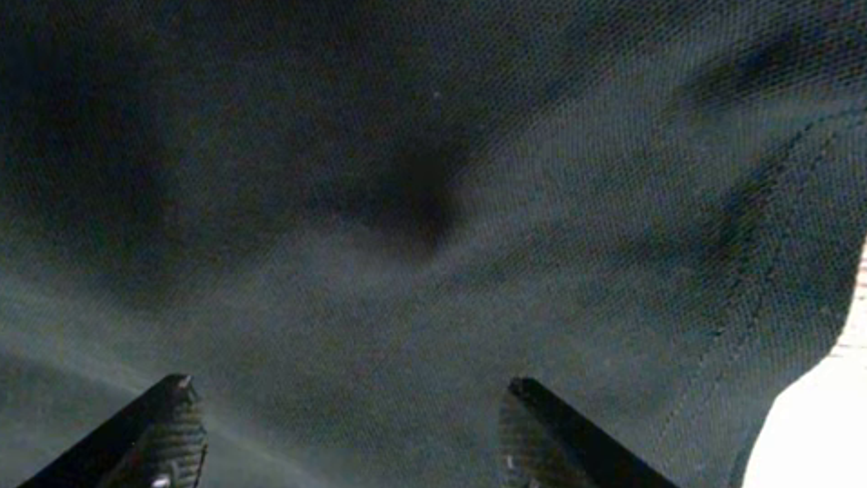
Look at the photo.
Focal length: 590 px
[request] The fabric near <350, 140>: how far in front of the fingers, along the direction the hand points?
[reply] ~3.4cm
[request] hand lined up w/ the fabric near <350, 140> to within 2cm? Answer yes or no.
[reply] no
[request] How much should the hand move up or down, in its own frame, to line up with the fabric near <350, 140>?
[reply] 3.3cm up
